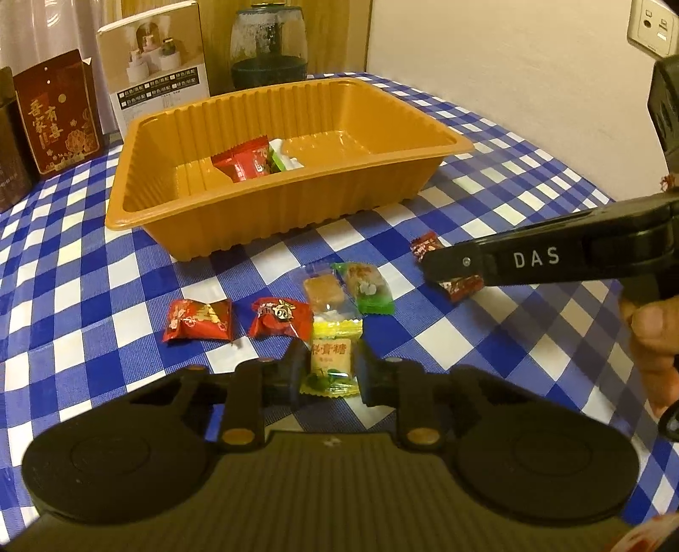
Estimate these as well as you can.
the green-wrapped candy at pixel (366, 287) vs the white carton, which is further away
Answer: the white carton
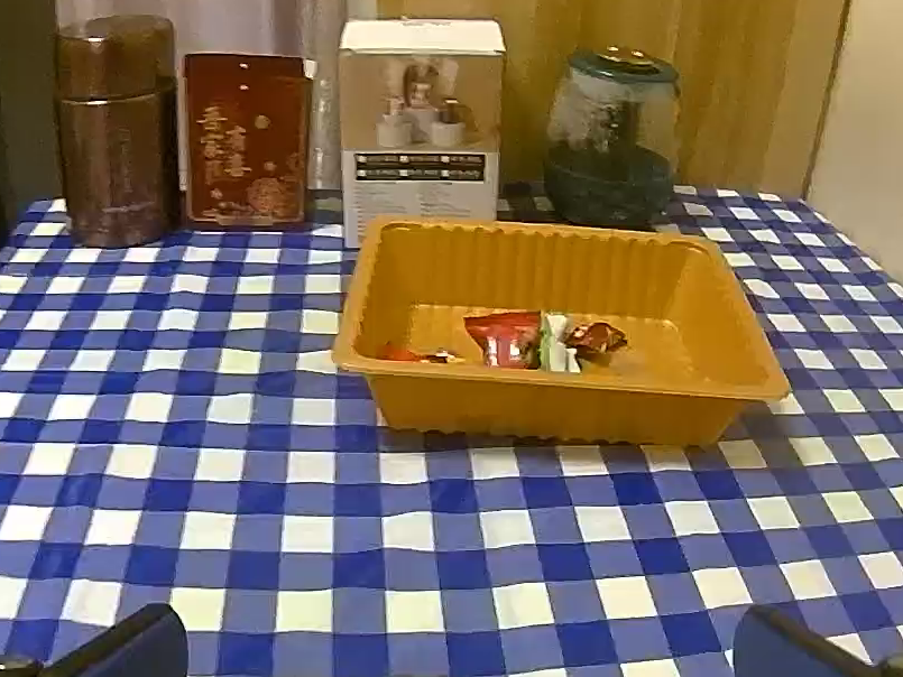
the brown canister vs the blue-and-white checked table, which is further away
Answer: the brown canister
